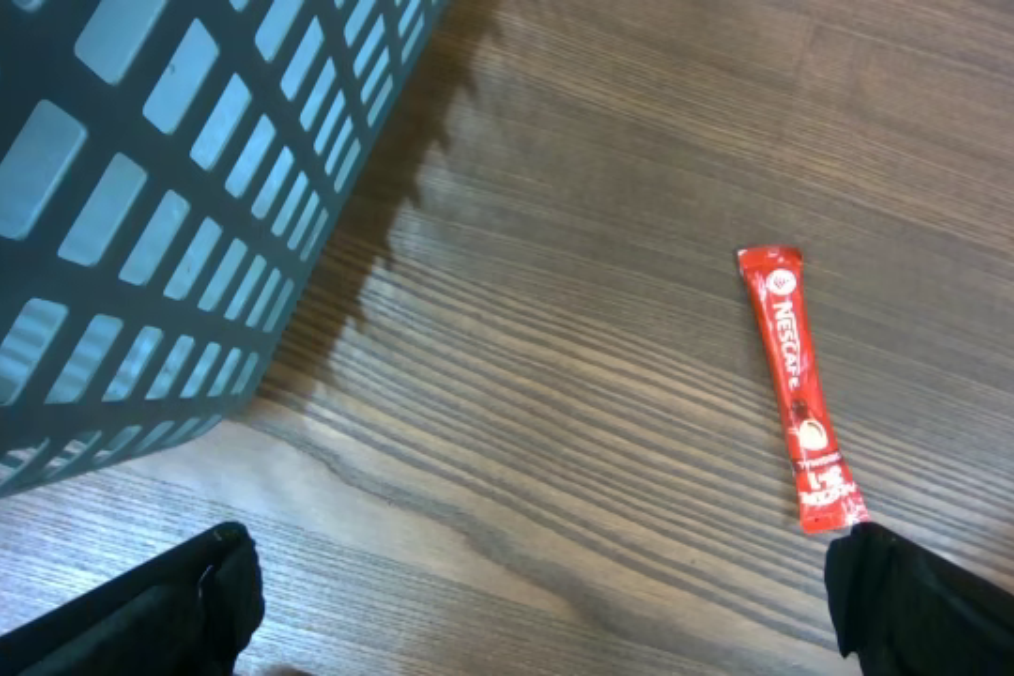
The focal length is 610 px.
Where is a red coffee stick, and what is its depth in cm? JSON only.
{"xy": [770, 263], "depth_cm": 33.3}
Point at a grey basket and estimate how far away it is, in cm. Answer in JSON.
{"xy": [166, 121], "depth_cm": 14.9}
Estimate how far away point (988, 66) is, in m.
0.37
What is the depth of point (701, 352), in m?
0.33
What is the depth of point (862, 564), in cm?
9.2
